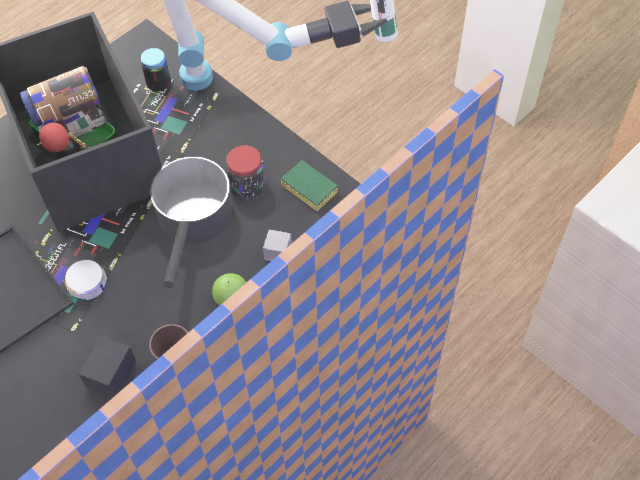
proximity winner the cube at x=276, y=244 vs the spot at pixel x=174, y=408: spot at pixel x=174, y=408
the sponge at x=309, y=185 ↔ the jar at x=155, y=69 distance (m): 0.48
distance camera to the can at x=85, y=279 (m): 1.97
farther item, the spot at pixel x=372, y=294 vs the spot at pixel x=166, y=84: spot at pixel x=166, y=84
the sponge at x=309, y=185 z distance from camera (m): 2.11
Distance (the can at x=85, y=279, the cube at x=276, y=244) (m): 0.41
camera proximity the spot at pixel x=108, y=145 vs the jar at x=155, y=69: spot at pixel x=108, y=145
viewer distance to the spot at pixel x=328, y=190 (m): 2.10
